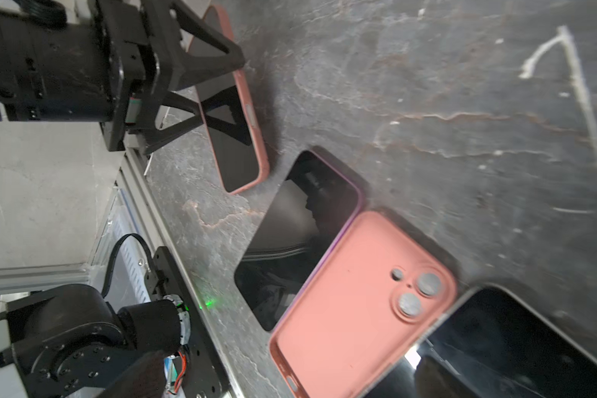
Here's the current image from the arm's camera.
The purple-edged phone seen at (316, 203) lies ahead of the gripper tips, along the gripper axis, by 12.7 cm.
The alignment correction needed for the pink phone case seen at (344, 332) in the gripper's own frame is 4.3 cm right and 6.9 cm down.
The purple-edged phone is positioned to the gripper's right.
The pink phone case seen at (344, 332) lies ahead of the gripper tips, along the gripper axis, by 7.3 cm.
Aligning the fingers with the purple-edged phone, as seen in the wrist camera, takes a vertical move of 0.6 cm up.
